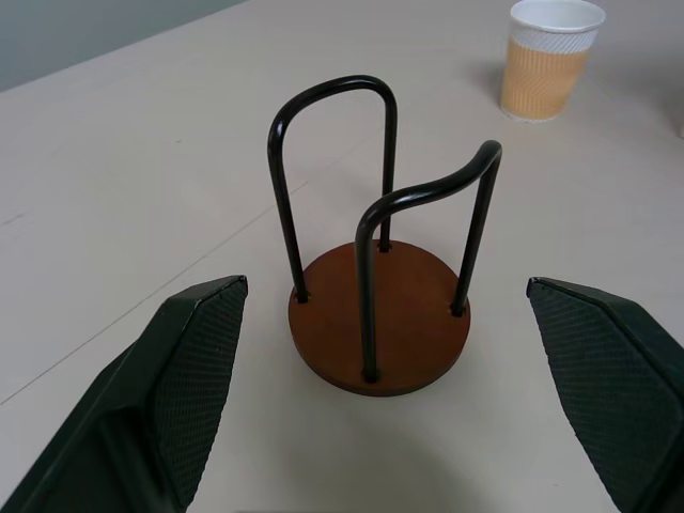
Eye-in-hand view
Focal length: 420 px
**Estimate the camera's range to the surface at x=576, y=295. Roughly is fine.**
8 cm.

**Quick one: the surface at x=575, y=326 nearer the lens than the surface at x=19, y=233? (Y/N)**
Y.

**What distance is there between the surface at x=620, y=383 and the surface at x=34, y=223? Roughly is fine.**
39 cm.

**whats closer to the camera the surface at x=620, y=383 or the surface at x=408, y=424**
The surface at x=620, y=383.

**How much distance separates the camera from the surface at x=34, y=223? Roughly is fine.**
33 cm.

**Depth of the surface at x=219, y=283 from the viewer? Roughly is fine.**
9 cm.

